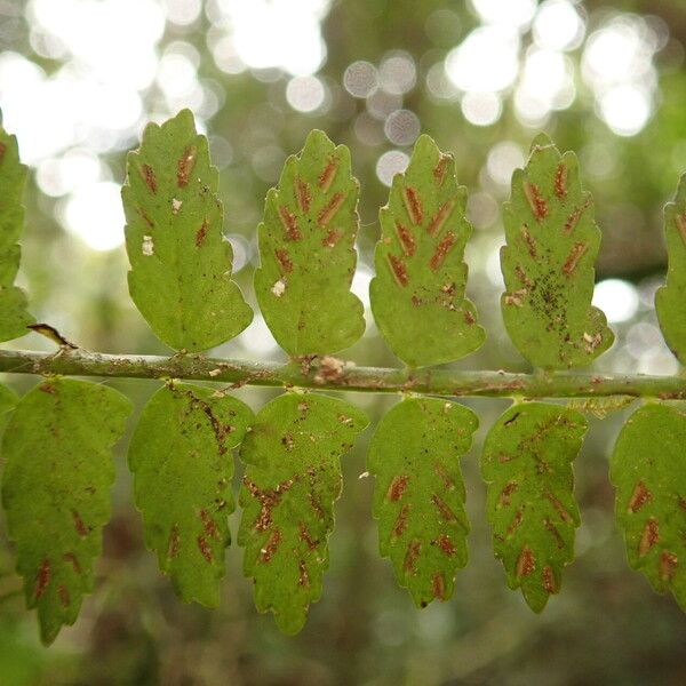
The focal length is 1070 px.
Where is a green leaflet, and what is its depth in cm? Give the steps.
Pixel: (181, 240)
Endpoints: (162, 126), (199, 350)
Size in pixels = √((199 − 162)² + (350 − 126)²) = 227 px
Actual size ≈ 1.9 cm
Depth = focal length × actual size ÷ size in pixels = 1070 × 1.9 ÷ 227 = 9.0 cm
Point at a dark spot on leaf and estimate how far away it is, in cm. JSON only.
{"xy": [185, 166], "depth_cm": 9.2}
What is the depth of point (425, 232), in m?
0.092
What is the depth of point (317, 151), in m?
0.092
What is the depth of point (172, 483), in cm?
9.1
